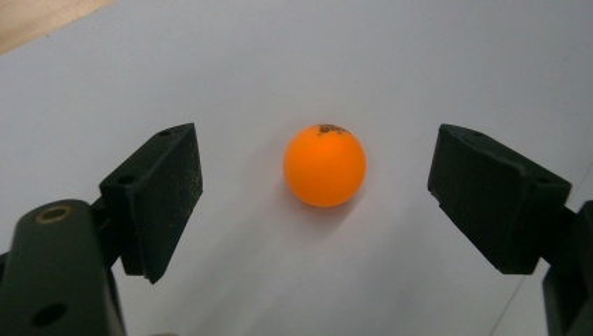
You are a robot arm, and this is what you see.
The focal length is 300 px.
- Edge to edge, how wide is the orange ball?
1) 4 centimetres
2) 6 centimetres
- 1
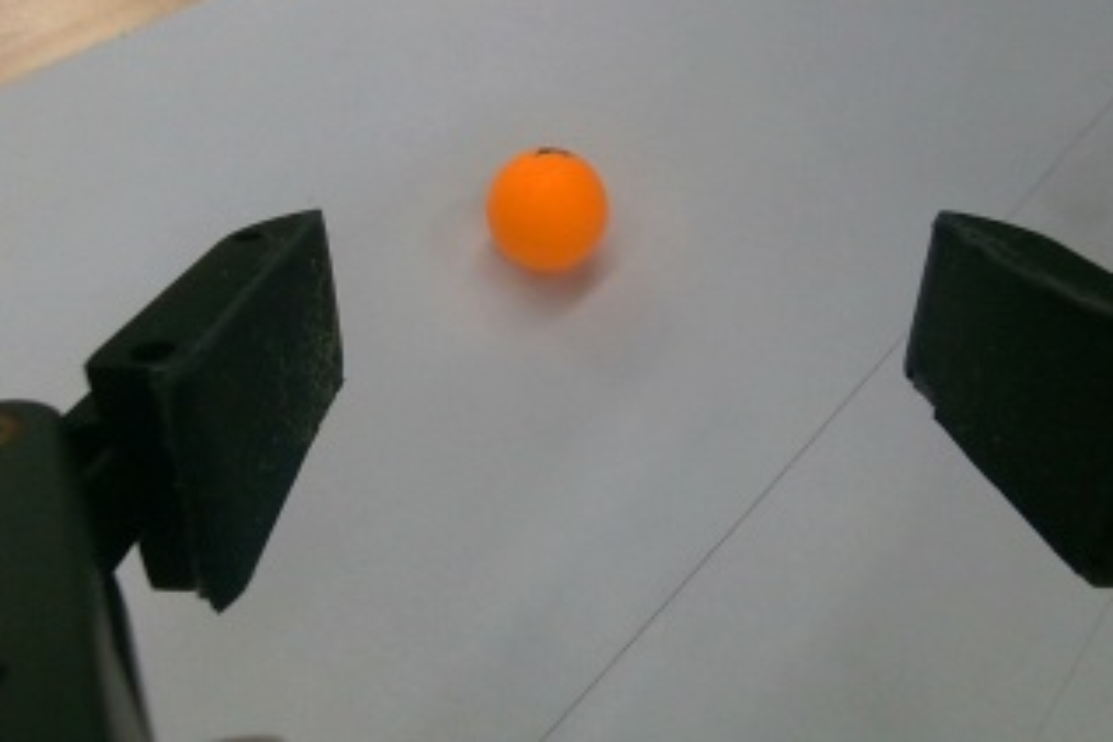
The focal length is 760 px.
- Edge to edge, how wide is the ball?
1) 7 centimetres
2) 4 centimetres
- 2
